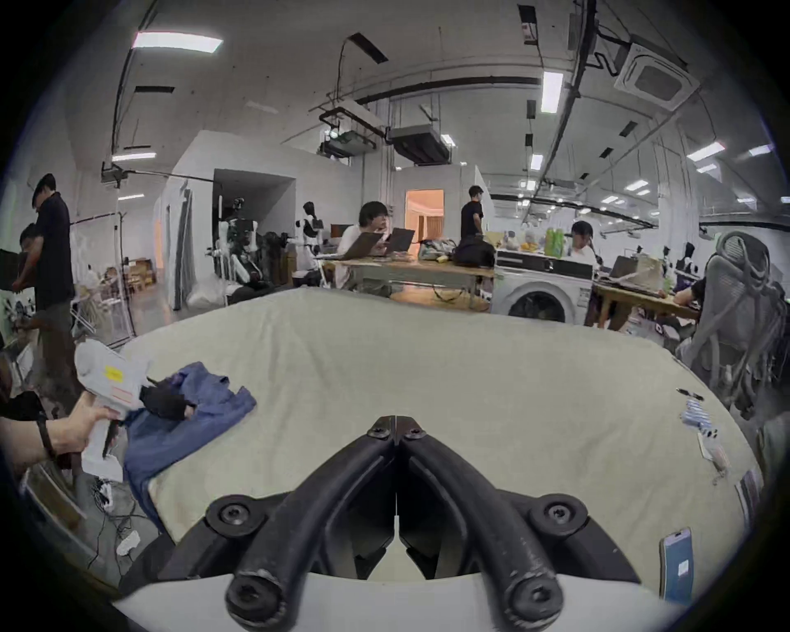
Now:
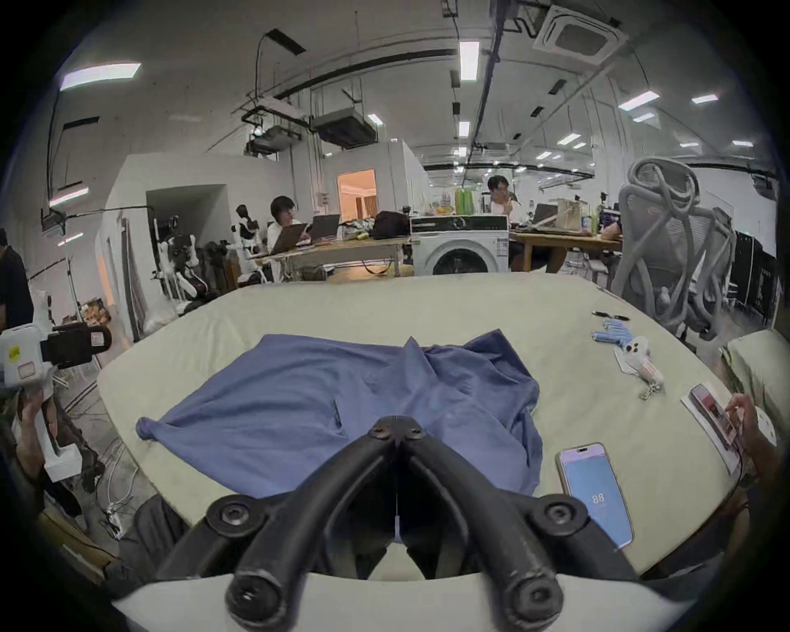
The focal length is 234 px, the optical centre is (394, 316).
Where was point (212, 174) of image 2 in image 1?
[283, 166]
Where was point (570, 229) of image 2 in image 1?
[648, 288]
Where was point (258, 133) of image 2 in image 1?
[334, 135]
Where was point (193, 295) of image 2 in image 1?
[245, 280]
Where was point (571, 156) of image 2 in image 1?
[634, 203]
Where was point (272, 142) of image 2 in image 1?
[346, 147]
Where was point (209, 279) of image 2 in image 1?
[263, 267]
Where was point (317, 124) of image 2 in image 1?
[393, 135]
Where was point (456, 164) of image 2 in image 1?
[520, 197]
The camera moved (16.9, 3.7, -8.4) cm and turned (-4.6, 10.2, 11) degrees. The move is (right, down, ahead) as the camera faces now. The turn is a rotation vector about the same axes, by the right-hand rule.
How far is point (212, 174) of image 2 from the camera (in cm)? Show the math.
In image 1: (283, 166)
Lens distortion: too large to triangulate
Depth by eye ~ 327.5 cm
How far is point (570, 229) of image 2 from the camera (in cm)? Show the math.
In image 1: (648, 288)
Lens distortion: too large to triangulate
Depth by eye ~ 109.9 cm
